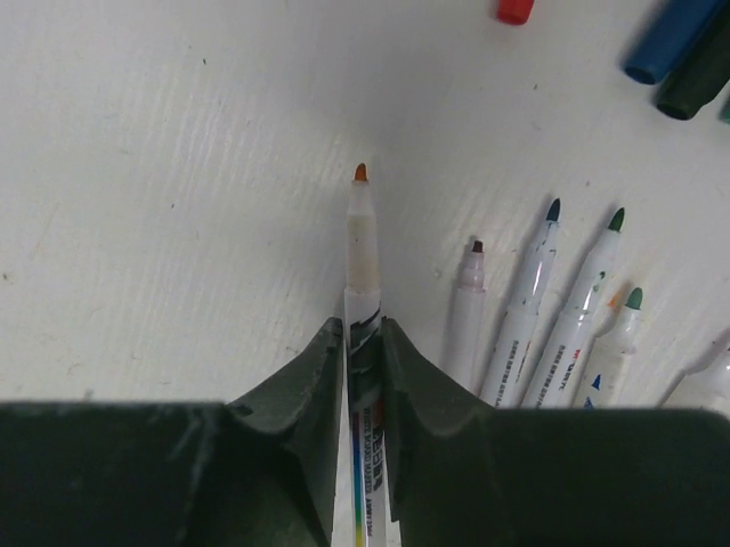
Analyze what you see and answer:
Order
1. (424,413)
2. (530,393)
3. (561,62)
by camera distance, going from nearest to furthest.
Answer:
1. (424,413)
2. (561,62)
3. (530,393)

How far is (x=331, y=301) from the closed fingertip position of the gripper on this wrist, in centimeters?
1.4

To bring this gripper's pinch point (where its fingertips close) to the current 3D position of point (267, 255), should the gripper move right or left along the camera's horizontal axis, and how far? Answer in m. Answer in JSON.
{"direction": "left", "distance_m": 0.032}

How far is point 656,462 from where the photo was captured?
0.105ft

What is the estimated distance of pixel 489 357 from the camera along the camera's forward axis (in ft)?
0.499

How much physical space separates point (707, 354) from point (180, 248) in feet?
0.594

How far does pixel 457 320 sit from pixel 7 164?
0.515 feet

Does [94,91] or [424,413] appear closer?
[424,413]

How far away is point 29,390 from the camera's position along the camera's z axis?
16.6 centimetres

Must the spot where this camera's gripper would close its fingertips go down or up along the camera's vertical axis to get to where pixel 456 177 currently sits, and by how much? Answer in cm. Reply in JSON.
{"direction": "up", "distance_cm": 4.9}

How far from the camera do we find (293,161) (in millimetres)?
139

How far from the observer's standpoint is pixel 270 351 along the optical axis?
0.514 ft

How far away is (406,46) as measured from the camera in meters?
0.129

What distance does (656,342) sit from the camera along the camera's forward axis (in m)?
0.148

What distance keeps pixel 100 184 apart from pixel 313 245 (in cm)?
7.3

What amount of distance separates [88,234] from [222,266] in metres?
0.047

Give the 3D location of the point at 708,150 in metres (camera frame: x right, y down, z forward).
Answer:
(0.103, -0.038, 0.132)

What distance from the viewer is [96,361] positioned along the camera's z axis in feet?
0.530

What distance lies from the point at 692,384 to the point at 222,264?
0.163 metres

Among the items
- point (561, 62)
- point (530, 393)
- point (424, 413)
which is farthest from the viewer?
point (530, 393)

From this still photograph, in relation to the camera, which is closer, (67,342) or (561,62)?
(561,62)

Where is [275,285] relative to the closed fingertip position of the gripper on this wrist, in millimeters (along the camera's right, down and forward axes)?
(-29, -15, 1)

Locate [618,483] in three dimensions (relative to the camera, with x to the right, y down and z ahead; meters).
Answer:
(0.018, 0.015, 0.031)

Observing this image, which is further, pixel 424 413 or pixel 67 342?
pixel 67 342

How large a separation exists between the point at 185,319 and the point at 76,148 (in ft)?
0.214

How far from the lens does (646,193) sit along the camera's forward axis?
0.136 metres

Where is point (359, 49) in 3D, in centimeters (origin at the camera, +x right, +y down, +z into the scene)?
(-0.2, -6.7, 13.0)
